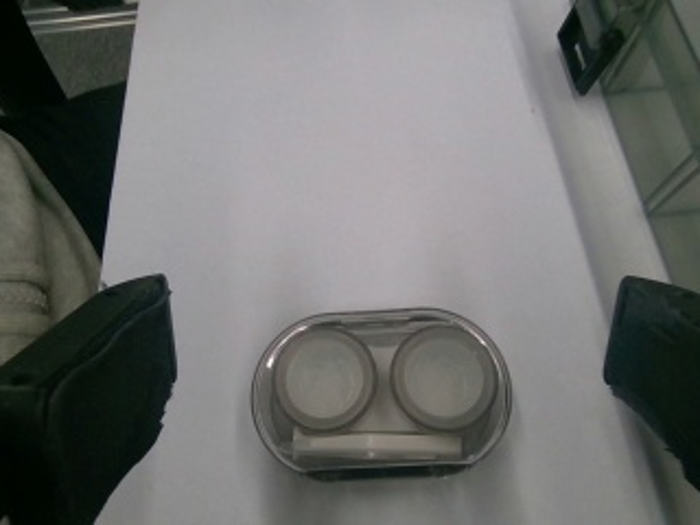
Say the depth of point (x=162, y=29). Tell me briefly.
About 19.3 centimetres from the camera.
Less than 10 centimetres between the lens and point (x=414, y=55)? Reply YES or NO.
NO
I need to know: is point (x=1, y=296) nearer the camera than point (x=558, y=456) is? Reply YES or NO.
NO
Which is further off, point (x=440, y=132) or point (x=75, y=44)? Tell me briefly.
It's point (x=75, y=44).
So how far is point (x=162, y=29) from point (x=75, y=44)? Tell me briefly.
Looks like 117.4 centimetres.
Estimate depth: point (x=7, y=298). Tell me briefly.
About 17.4 centimetres.
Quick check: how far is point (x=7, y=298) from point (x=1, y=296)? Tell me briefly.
0.2 centimetres or so.
